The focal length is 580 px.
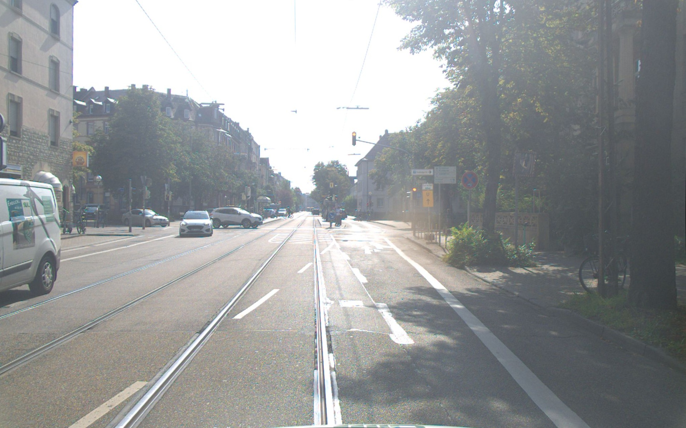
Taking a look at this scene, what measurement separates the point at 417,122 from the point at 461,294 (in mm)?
47397

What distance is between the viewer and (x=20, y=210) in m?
9.41

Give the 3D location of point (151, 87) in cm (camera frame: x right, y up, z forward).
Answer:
(-2051, 1220, 6002)

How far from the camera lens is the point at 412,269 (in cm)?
1564

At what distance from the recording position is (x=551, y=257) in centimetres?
1922

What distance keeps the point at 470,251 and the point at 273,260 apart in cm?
604

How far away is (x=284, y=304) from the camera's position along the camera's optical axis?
943cm

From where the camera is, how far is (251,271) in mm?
14526

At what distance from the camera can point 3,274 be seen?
338 inches

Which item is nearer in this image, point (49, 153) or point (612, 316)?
point (612, 316)

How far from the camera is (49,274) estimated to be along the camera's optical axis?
10485 millimetres

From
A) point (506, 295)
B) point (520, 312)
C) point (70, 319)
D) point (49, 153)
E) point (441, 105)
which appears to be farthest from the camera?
point (441, 105)

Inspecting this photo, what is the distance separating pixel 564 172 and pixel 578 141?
5583mm

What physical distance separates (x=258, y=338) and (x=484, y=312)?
405 cm

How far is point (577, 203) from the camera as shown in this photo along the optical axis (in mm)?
19180

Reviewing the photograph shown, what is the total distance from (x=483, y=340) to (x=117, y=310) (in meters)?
5.48

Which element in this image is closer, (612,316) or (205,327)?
(205,327)

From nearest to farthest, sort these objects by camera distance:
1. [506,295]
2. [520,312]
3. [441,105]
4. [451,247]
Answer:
[520,312]
[506,295]
[451,247]
[441,105]

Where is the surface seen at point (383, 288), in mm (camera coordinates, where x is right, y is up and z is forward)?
(718, -1510, 11787)

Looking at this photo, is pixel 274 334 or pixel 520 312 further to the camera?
pixel 520 312

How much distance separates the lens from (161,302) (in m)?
9.40

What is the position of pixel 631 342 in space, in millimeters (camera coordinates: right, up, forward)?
(3597, -1606, 7323)

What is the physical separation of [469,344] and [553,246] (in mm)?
16877
